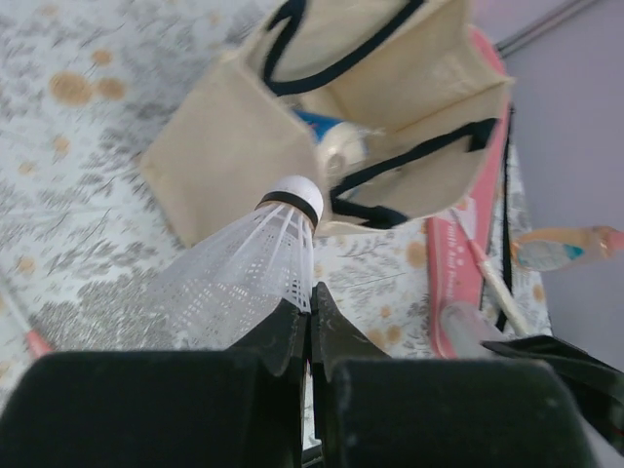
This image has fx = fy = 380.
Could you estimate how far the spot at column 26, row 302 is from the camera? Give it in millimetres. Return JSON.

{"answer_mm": 367}

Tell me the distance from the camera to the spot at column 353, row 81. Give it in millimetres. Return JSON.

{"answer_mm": 540}

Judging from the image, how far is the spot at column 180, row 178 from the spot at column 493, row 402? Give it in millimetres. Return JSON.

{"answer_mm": 414}

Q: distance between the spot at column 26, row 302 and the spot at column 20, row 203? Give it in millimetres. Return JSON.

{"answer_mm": 100}

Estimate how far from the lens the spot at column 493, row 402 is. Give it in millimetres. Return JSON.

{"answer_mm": 31}

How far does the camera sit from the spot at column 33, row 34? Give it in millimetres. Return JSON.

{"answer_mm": 409}

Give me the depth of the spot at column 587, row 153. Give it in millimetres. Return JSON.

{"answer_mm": 790}

